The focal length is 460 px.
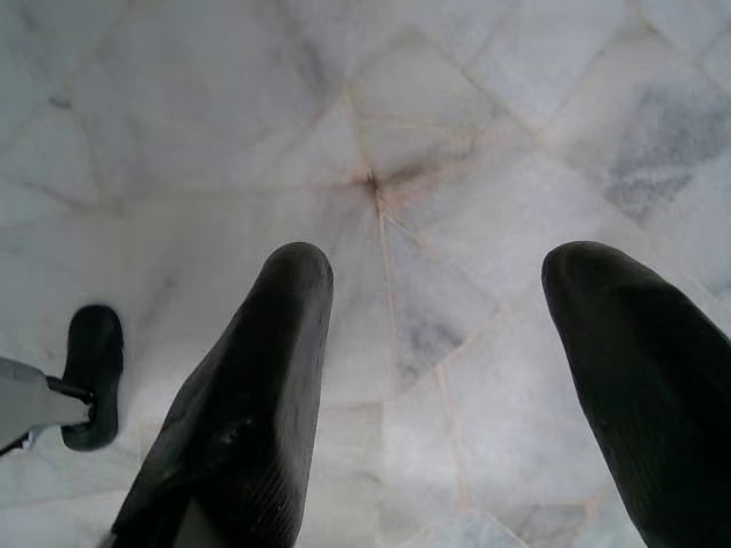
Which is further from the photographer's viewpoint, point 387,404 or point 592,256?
point 387,404

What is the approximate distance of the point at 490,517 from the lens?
659 mm

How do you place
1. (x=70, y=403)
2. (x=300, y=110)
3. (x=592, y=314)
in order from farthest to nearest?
1. (x=300, y=110)
2. (x=70, y=403)
3. (x=592, y=314)

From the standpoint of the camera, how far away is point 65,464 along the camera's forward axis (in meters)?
0.631

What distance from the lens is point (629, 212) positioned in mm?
690

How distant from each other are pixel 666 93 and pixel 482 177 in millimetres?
319

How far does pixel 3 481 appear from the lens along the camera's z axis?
0.628m

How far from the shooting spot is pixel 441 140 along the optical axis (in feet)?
2.225

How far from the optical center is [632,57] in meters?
0.704

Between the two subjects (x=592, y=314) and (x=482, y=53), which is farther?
(x=482, y=53)

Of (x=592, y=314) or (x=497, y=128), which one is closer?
(x=592, y=314)

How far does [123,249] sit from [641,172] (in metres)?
0.765

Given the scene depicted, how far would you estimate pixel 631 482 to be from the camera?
0.068m

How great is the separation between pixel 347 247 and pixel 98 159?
374 mm

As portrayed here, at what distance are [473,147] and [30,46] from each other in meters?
0.650

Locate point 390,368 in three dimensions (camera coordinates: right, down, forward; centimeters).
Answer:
(3.3, 14.2, 66.3)

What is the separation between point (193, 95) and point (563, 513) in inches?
31.68

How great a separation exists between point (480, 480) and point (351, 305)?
12.23 inches

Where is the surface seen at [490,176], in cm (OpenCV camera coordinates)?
(18.1, -13.6, 67.9)

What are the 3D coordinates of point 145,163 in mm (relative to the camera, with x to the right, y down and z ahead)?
(-315, -150, 655)

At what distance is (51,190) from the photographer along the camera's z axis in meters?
0.647

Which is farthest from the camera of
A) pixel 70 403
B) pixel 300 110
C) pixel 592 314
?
pixel 300 110

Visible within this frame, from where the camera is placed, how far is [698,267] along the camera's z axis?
0.692 metres
